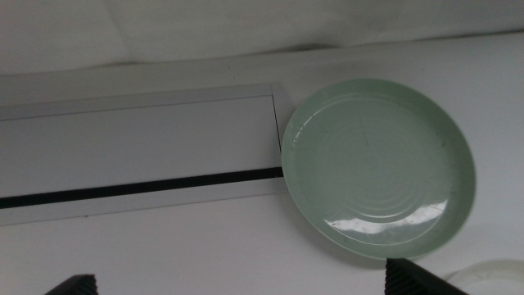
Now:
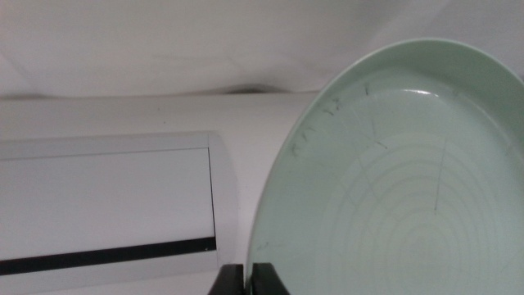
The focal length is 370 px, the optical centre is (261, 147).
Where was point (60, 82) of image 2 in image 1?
[153, 44]
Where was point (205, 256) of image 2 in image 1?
[276, 182]
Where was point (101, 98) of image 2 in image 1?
[183, 60]
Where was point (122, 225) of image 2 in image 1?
[206, 158]
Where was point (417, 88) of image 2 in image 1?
out of view
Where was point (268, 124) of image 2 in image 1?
[323, 75]
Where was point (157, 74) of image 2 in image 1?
[229, 32]
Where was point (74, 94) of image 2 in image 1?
[162, 57]
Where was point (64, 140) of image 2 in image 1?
[156, 94]
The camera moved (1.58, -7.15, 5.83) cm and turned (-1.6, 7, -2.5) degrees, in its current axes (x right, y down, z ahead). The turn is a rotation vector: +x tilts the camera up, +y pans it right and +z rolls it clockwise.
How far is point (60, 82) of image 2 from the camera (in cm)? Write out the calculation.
Match in image 1: (153, 44)
Lens distortion: small
Without the rotation = (153, 44) rotated by (1.6, -7, 2.5) degrees = (106, 22)
Disparity in y = 22 − 82 = -60 px
Pixels from centre = 22 − 147 = -125 px
Depth = (focal length × move down − pixels from centre × move ahead) / disparity = (370 × (-7.15) − (-125) × 5.83) / (-60) = (-2645.5 − (-728.75)) / (-60) = -1916.75 / (-60) = 31.9 cm
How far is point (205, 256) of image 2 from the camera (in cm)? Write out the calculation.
Match in image 1: (276, 182)
Lens distortion: small
Without the rotation = (276, 182) rotated by (1.6, -7, 2.5) degrees = (229, 171)
Disparity in y = 171 − 256 = -85 px
Pixels from centre = 171 − 147 = 24 px
Depth = (focal length × move down − pixels from centre × move ahead) / disparity = (370 × (-7.15) − 24 × 5.83) / (-85) = (-2645.5 − 139.92) / (-85) = -2785.42 / (-85) = 32.8 cm
